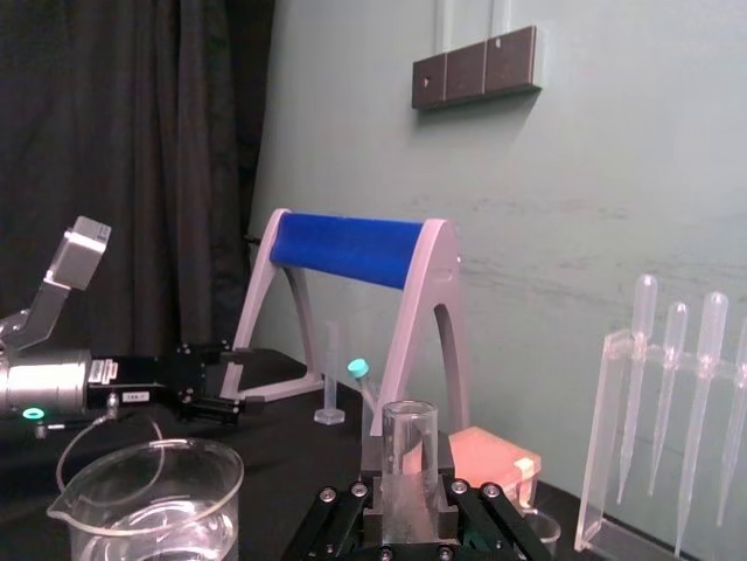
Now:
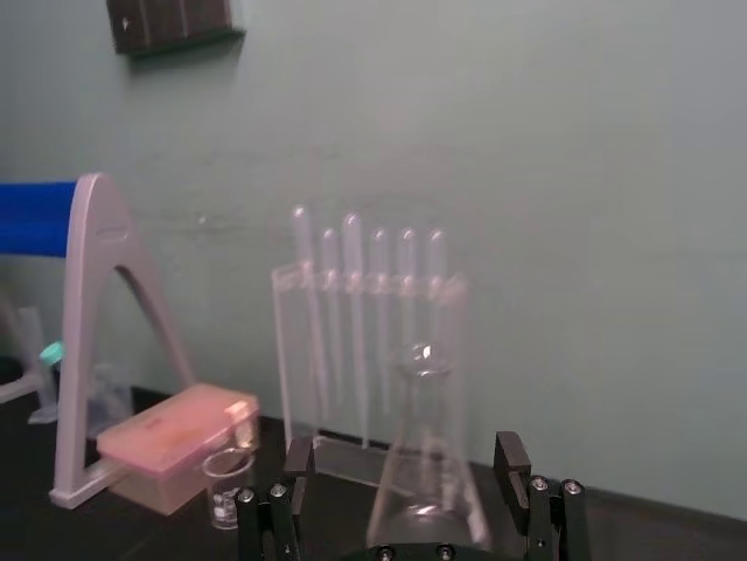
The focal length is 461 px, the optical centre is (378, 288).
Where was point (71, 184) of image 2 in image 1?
[416, 225]
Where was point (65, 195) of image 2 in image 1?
[410, 235]
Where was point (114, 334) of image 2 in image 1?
[351, 350]
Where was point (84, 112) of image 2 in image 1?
[369, 155]
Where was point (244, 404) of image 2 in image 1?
[530, 463]
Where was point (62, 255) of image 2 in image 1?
[396, 286]
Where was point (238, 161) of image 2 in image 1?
[508, 210]
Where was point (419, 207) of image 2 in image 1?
[726, 282]
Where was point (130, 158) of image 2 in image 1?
[401, 197]
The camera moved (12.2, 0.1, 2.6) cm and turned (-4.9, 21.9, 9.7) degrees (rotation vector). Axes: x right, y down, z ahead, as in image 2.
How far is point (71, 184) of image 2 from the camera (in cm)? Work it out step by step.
Same point in image 1: (416, 225)
Lens distortion: small
With the camera's turn undone = (416, 225) rotated by (4.9, -21.9, -9.7) degrees = (219, 190)
Parallax in x = 219 - 71 = 148 px
Pixels from centre = 219 - 378 = -159 px
Depth = (focal length * move right - pixels from centre * move ahead) / parallax = (461 * 12.2 - (-159) * 2.6) / 148 = (5624.2 - (-413.4)) / 148 = 6037.6 / 148 = 40.8 cm
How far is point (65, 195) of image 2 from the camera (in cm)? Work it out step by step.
Same point in image 1: (410, 235)
Lens distortion: small
With the camera's turn undone = (410, 235) rotated by (4.9, -21.9, -9.7) degrees = (215, 201)
Parallax in x = 215 - 65 = 150 px
Pixels from centre = 215 - 378 = -163 px
Depth = (focal length * move right - pixels from centre * move ahead) / parallax = (461 * 12.2 - (-163) * 2.6) / 150 = (5624.2 - (-423.8)) / 150 = 6048 / 150 = 40.3 cm
